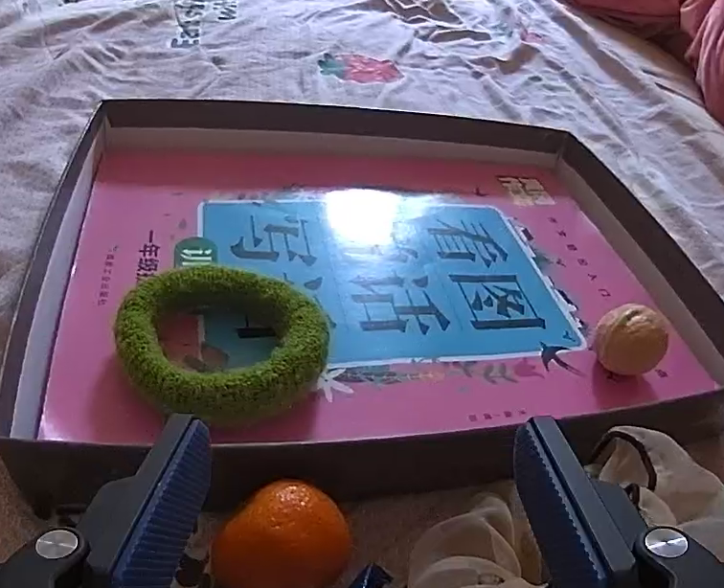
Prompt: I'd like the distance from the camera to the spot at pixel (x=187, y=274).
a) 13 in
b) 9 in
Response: b

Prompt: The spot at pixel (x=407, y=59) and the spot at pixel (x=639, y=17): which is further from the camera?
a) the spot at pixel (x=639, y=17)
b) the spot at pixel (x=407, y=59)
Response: a

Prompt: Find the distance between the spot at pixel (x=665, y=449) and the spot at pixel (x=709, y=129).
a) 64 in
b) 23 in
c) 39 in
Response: b

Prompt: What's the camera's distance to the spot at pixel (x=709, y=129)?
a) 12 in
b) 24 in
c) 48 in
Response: b

